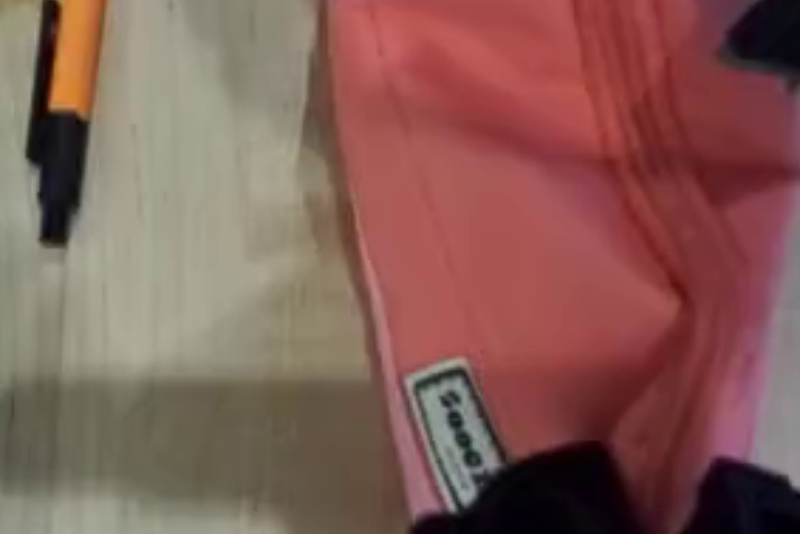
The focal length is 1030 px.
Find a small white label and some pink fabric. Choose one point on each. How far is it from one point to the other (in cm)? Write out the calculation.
Small white label: at (439, 388), depth ≈ 22.5 cm
Pink fabric: at (572, 159), depth ≈ 22.0 cm
Offset across the image ≈ 5.6 cm
Depth offset = 22.5 − 22.0 = 0.5 cm
Total distance = √(offset across the image² + depth offset²) = √(5.6² + 0.5²) = 5.6 cm
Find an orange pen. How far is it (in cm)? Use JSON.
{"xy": [63, 100], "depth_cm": 25.5}
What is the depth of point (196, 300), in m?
0.262
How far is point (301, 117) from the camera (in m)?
0.271
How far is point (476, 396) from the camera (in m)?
0.220
